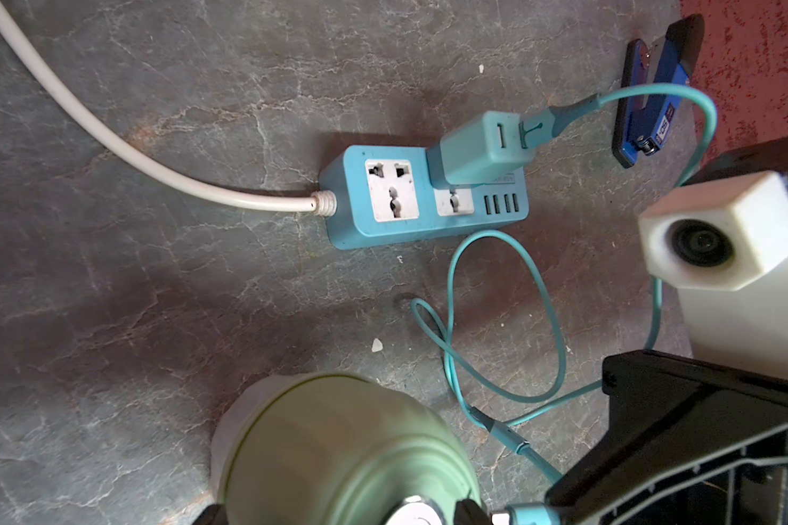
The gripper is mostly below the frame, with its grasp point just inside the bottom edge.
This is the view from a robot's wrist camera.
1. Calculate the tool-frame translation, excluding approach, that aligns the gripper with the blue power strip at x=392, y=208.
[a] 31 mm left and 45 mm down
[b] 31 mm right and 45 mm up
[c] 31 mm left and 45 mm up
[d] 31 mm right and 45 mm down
b
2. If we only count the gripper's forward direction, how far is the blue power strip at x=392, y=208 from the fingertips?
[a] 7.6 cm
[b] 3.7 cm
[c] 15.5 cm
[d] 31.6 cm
c
